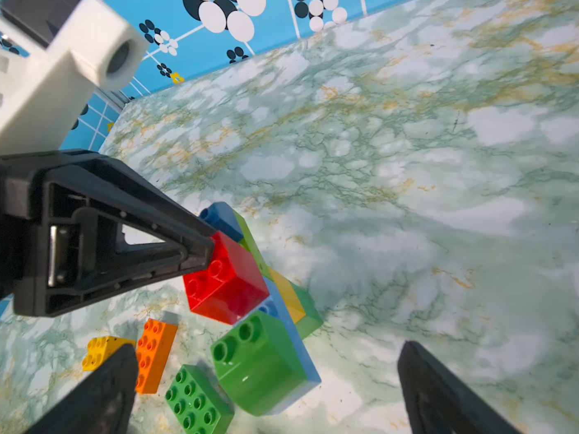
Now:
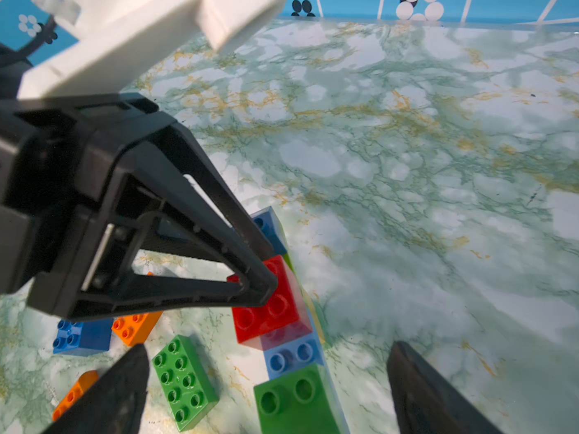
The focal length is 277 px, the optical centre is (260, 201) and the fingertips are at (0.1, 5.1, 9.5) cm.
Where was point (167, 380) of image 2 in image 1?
[180, 410]
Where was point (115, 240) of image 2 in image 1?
[65, 241]
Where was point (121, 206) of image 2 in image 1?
[59, 212]
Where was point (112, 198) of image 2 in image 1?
[47, 205]
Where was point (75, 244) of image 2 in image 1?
[33, 250]
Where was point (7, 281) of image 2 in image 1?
out of view
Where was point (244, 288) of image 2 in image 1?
[184, 256]
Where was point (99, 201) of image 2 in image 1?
[37, 214]
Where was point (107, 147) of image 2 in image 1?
[22, 174]
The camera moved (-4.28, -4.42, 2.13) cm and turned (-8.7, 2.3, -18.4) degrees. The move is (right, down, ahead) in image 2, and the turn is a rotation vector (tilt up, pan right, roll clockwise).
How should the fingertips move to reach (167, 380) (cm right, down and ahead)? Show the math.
Match in image 1: (180, 410)
Lens distortion: small
With the camera's turn undone = (180, 410) rotated by (8.7, -2.3, 18.4) degrees = (124, 320)
Disparity in y = 320 - 380 = -60 px
Pixels from centre = 320 - 201 = 119 px
Depth = (focal length * move down - pixels from centre * move ahead) / disparity = (277 * (-4.42) - 119 * 2.13) / (-60) = (-1224.34 - 253.47) / (-60) = -1477.81 / (-60) = 24.6 cm
Right of the camera ~ -8.4 cm
Down from the camera ~ 14.9 cm
Offset = (right, down, depth) - fingertips = (-8.4, 14.9, 24.6) - (0.1, 5.1, 9.5) = (-8.5, 9.8, 15.1) cm
Is that point where the fingertips would close? no
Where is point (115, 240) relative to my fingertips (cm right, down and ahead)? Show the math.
Match in image 1: (65, 241)
Lens distortion: small
With the camera's turn undone = (65, 241) rotated by (8.7, -2.3, 18.4) degrees = (51, 132)
Disparity in y = 132 - 240 = -108 px
Pixels from centre = 132 - 201 = -69 px
Depth = (focal length * move down - pixels from centre * move ahead) / disparity = (277 * (-4.42) - (-69) * 2.13) / (-108) = (-1224.34 - (-146.97)) / (-108) = -1077.37 / (-108) = 10.0 cm
Right of the camera = (x - centre x) * depth / focal length = (115 - 260) * 10.0 / 277 = -5.2 cm
Down from the camera = (y - centre y) * depth / focal length = (240 - 201) * 10.0 / 277 = 1.4 cm
Offset = (right, down, depth) - fingertips = (-5.2, 1.4, 10.0) - (0.1, 5.1, 9.5) = (-5.3, -3.7, 0.5) cm
Is that point where the fingertips would close? no
